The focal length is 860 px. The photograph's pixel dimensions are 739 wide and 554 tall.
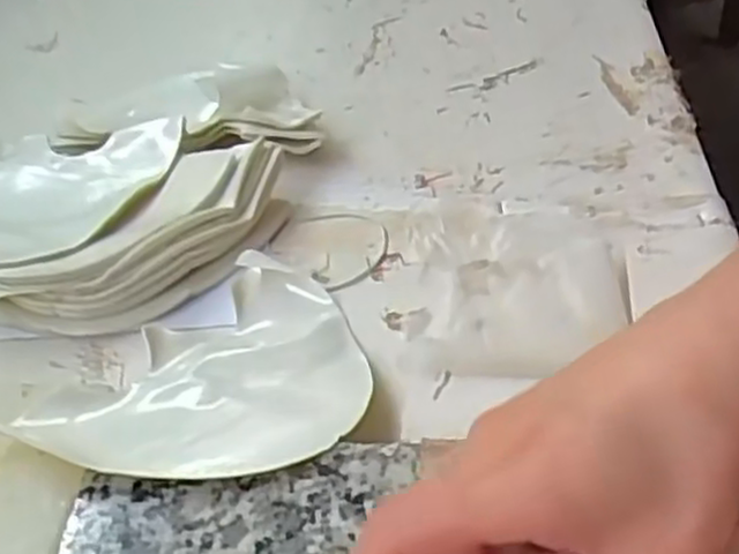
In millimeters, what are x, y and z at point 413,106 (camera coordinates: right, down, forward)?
(29, -111, 556)

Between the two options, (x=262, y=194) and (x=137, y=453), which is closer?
(x=137, y=453)

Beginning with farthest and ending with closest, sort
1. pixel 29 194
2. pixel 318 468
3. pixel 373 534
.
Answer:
pixel 29 194 > pixel 318 468 > pixel 373 534

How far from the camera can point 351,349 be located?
0.396 meters

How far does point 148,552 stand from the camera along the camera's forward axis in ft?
1.013

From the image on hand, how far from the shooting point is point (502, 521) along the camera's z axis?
0.234m

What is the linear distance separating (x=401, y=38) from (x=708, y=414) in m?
0.442

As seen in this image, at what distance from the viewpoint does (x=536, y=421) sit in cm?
24.3

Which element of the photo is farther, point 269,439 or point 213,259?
point 213,259

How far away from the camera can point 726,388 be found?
0.245 metres

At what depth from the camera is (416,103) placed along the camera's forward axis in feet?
1.836

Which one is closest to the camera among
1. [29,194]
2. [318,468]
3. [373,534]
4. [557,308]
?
[373,534]

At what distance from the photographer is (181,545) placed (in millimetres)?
310

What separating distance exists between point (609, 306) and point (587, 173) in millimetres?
121

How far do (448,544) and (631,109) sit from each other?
378 mm

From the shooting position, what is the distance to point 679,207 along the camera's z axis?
46.2cm

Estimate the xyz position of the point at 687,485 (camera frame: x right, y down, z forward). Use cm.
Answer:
(8.6, 5.6, 23.5)

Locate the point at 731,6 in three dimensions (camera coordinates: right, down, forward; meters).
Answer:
(0.845, -0.633, 1.987)

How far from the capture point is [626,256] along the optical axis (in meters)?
0.436

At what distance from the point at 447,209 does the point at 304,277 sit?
0.295ft

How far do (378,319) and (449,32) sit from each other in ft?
0.968

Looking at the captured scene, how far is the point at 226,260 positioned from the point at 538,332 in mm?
160

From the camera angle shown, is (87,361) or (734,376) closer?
(734,376)
